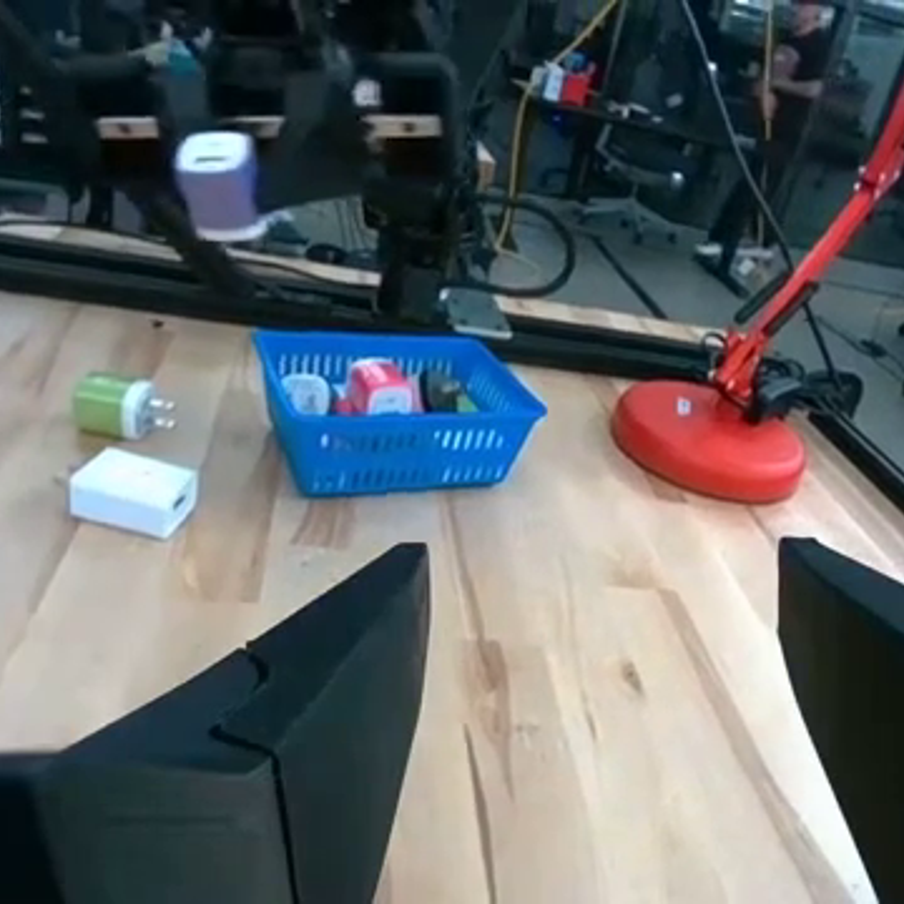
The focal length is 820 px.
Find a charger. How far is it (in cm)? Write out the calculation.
Pixel: (131, 490)
Opposite edges: (122, 529), (141, 456)
Span in pixels = sqrt((141 - 122)^2 + (529 - 456)^2) = 75 px
Physical span ≈ 3.7 cm
Depth = focal length * physical span / span in pixels = 820 * 3.7 / 75 = 40.5 cm
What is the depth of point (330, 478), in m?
0.446
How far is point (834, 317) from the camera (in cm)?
442.5
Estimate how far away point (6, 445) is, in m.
0.429
